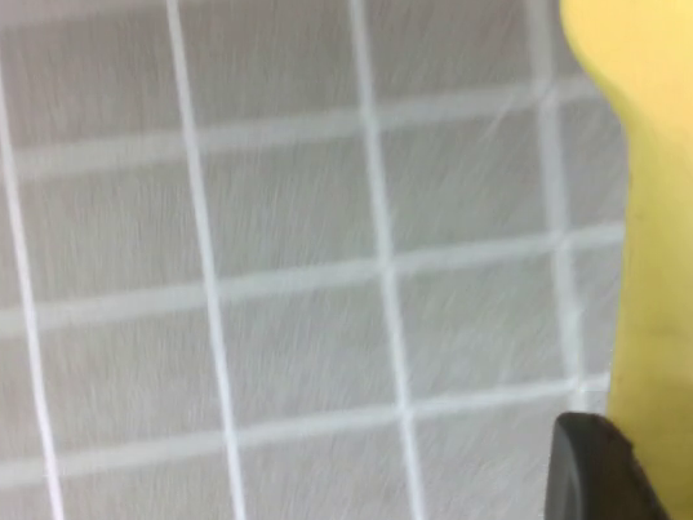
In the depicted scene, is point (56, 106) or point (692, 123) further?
point (56, 106)

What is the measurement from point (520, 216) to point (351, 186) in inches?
1.99

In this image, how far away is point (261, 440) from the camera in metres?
0.227

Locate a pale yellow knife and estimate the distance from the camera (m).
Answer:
(663, 217), 0.108 m

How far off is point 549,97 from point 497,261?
5.0 centimetres

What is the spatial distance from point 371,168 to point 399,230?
0.065ft

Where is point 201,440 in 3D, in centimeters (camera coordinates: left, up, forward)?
(4.2, -5.2, 22.7)

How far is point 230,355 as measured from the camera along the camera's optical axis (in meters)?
0.228

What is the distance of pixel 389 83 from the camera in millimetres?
229

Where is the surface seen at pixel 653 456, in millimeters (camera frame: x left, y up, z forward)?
(-43, -28, 109)

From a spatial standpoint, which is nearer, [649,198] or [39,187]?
[649,198]

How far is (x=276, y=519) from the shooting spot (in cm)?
22.6

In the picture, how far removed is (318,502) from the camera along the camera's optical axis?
0.226 metres

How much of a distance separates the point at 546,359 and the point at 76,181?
0.146 meters

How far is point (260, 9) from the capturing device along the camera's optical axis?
0.749 feet

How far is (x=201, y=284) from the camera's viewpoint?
22.8 centimetres

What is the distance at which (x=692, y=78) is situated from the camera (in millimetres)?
105
